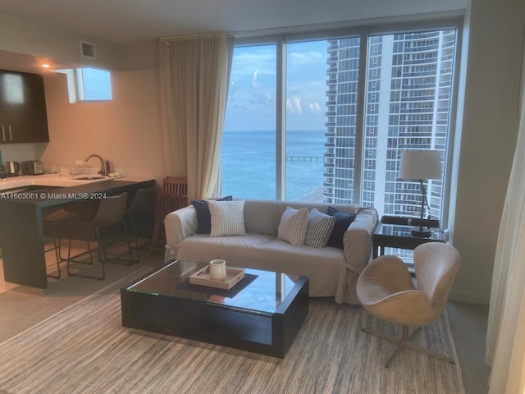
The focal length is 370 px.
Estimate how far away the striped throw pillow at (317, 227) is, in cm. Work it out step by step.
Opposite edges: (316, 208), (310, 246)
True size: about 36.5 cm
Size in pixels = sqrt((316 - 310)^2 + (246 - 208)^2) = 38 px
Depth = focal length * true size / size in pixels = 370 * 36.5 / 38 = 355.4 cm
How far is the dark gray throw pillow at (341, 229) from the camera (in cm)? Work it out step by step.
Opposite edges: (341, 211), (341, 249)
True size: about 35.9 cm
Size in pixels = 249 - 211 = 38 px
Depth = focal length * true size / size in pixels = 370 * 35.9 / 38 = 349.6 cm
